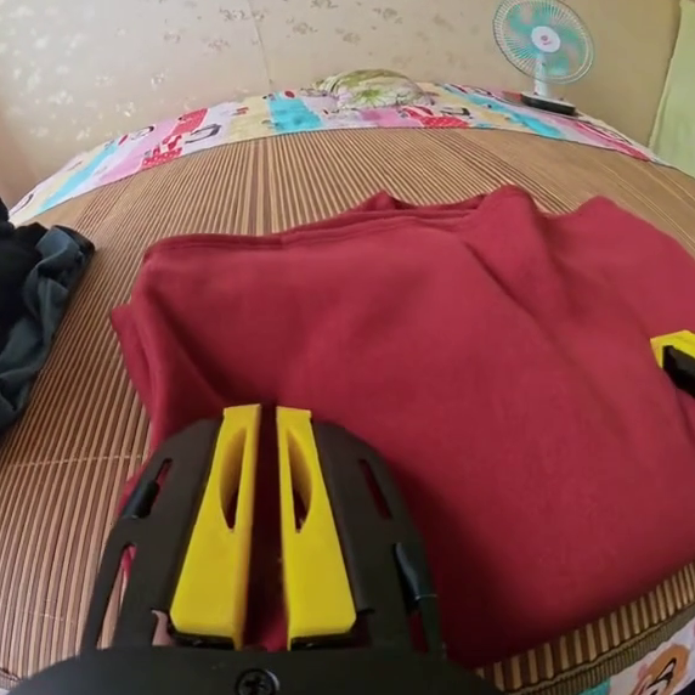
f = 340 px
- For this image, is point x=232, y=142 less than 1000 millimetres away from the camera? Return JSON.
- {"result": true}
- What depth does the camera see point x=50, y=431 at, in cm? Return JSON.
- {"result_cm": 18.4}
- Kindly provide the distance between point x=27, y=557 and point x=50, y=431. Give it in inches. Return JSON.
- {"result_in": 3.9}
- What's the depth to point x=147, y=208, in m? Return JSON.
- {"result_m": 0.470}
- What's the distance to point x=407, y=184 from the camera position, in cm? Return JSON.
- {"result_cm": 44.5}
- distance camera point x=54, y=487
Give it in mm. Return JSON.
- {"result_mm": 152}
